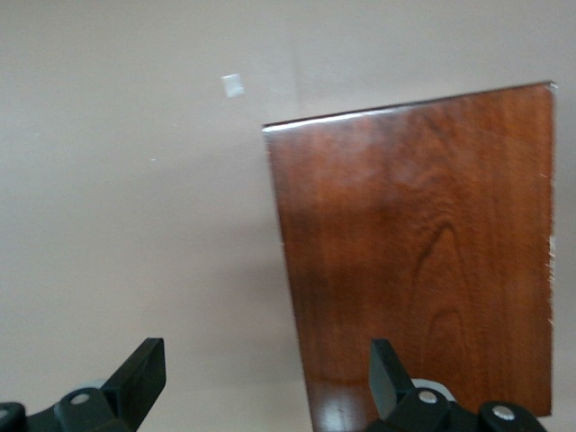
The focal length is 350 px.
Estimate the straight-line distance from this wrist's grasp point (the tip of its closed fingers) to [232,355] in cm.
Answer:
47.9

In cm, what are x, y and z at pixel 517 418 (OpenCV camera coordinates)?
(6.0, 5.3, 9.2)

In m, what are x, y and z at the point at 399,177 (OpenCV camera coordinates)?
(0.099, -0.039, 0.319)

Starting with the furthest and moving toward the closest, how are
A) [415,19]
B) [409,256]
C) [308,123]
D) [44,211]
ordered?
[44,211] > [415,19] > [409,256] > [308,123]

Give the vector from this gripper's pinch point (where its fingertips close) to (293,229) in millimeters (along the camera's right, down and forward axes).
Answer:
(13, -54, 169)

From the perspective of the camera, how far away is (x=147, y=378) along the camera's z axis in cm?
13.3

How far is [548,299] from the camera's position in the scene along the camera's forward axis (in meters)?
0.339

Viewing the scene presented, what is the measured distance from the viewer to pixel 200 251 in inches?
22.21

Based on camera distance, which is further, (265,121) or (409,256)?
(265,121)

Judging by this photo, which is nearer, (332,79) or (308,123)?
(308,123)

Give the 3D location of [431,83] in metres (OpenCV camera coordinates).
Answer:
(0.201, -0.195, 0.494)

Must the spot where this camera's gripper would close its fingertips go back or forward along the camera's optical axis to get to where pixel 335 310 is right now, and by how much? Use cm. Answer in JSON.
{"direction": "forward", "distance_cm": 18.6}

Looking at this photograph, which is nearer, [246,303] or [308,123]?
[308,123]

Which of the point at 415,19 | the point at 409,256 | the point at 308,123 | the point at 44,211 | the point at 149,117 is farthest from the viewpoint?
the point at 44,211

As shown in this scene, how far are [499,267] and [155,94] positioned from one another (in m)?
0.497

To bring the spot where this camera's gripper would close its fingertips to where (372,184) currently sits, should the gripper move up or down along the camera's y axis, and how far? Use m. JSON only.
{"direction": "up", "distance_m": 0.094}

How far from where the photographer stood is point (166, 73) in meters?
0.507

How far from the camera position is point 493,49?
0.481 meters

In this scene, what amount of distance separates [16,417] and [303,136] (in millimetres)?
268

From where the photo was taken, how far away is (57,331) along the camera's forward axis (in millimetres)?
607

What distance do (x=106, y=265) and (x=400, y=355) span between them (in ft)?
1.563

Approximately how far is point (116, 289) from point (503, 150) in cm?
58.5

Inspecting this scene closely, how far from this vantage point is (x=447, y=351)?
356 millimetres

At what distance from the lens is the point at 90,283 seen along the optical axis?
584mm

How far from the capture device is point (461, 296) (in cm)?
34.2

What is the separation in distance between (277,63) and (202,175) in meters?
0.198

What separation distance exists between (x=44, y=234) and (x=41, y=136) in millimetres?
158
